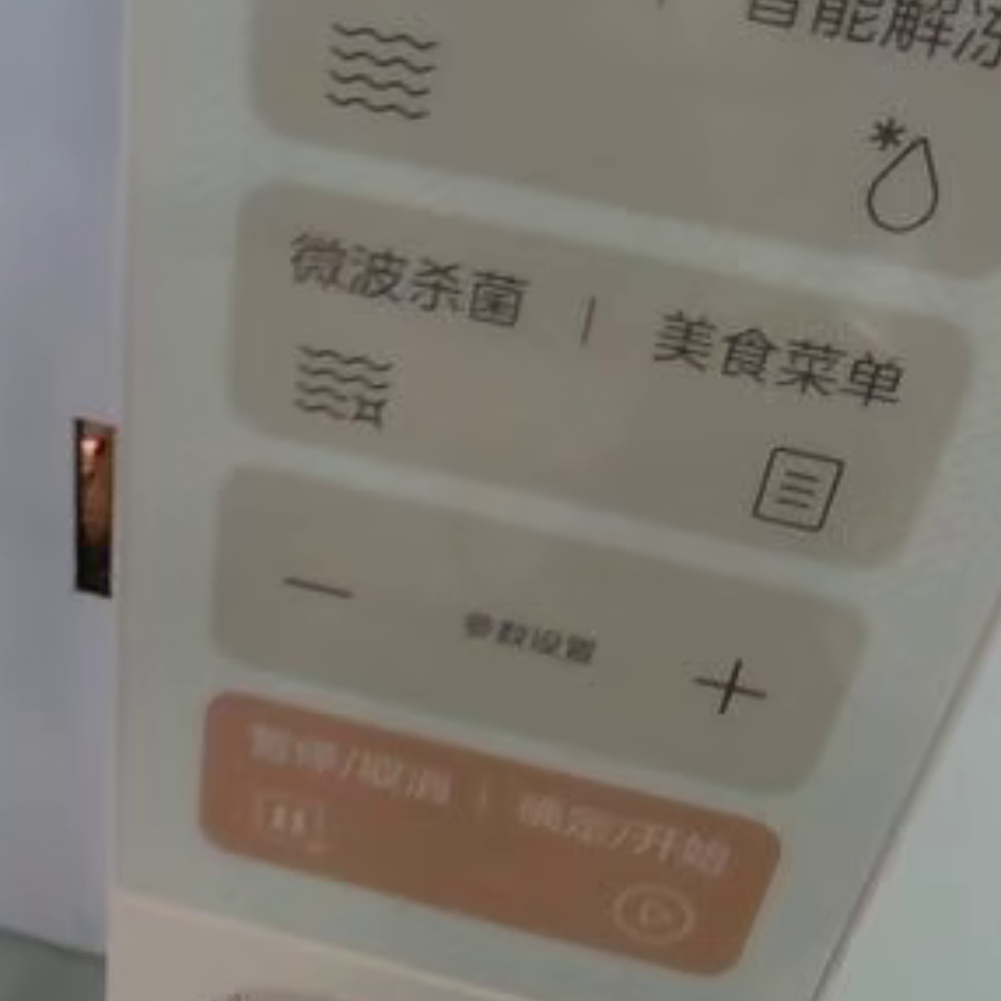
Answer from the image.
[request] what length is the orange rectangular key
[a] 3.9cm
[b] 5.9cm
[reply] [b] 5.9cm
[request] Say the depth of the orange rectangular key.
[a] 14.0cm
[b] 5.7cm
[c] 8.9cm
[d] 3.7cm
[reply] [a] 14.0cm
